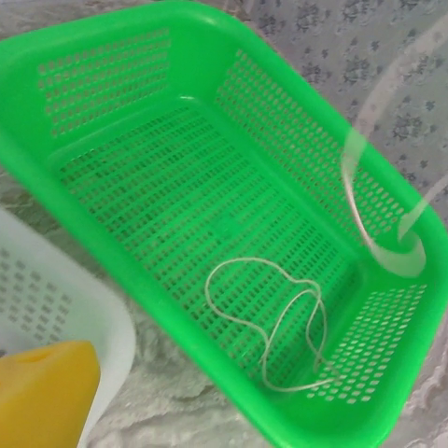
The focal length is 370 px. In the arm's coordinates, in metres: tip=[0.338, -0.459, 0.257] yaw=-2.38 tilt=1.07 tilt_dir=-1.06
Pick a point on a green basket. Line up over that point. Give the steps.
Green basket: pixel (171, 140)
Going straight down, the gripper lands at: (150, 422)
Error right in the image ≈ -0.028 m (as if seen from straight overhead; perspective puts the point's pixel right of the landing spot)
Error up in the image ≈ 0.259 m
Image right, in the arm's axes = (cos(yaw), sin(yaw)) = (cos(-2.38), sin(-2.38)) = (-0.724, -0.690)
Image up, in the arm's axes = (-sin(yaw), cos(yaw)) = (0.690, -0.724)
Move = error right · image right + error up · image up = -0.028 · (-0.724, -0.690) + 0.259 · (0.690, -0.724) = (0.199, -0.168) m
Target = tip + move = (0.338, -0.459) + (0.199, -0.168) = (0.537, -0.627) m
Length of the move = √(0.199² + (-0.168)²) = 0.260 m
Lined up already (within 0.02 m)? 0.260 ≥ 0.02, so no
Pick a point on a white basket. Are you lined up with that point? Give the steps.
White basket: pixel (34, 298)
Going straight down, the gripper lands at: (150, 422)
Error right in the image ≈ -0.088 m
Error up in the image ≈ 0.057 m
Image right, in the arm's axes = (cos(yaw), sin(yaw)) = (cos(-2.38), sin(-2.38)) = (-0.724, -0.690)
Image up, in the arm's axes = (-sin(yaw), cos(yaw)) = (0.690, -0.724)
Move = error right · image right + error up · image up = -0.088 · (-0.724, -0.690) + 0.057 · (0.690, -0.724) = (0.103, 0.019) m
Target = tip + move = (0.338, -0.459) + (0.103, 0.019) = (0.441, -0.440) m
Length of the move = √(0.103² + 0.019²) = 0.105 m
Lined up (within 0.02 m)? 0.105 ≥ 0.02, so no
